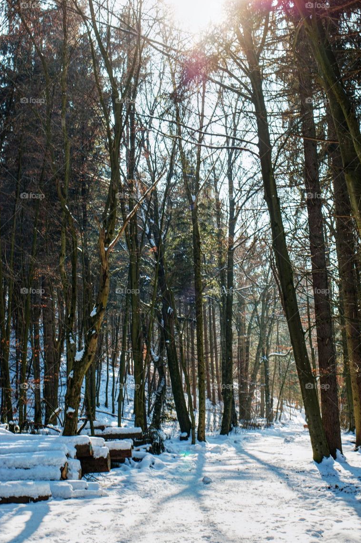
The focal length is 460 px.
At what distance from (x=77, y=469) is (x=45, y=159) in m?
8.12

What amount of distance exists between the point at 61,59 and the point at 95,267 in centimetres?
991

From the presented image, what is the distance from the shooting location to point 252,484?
7999mm

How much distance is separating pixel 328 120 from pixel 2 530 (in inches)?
357

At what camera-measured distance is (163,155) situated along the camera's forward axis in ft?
54.0

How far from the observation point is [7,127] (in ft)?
38.9

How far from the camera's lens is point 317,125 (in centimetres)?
1046

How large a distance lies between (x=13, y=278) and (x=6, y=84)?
19.2ft

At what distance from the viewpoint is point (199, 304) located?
15273 millimetres

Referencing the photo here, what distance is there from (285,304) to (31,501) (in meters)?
5.96

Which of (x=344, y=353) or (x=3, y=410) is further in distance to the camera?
(x=344, y=353)

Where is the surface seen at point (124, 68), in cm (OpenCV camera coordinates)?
(-173, -623, 1395)

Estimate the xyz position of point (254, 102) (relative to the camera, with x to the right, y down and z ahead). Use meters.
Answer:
(1.57, -3.59, 9.65)

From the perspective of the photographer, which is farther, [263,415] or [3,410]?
[263,415]

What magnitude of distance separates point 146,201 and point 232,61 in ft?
24.1

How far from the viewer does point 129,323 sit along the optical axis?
28.1 metres

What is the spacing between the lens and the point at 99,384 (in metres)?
26.4

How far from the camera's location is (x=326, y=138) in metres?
11.3

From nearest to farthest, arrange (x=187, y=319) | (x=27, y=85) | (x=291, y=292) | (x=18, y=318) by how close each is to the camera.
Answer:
(x=291, y=292), (x=27, y=85), (x=18, y=318), (x=187, y=319)

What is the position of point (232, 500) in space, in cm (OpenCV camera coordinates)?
(74, 327, 659)

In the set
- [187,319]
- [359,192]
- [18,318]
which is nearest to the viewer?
[359,192]

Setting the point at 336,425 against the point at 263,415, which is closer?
the point at 336,425

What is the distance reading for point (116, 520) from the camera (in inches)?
201
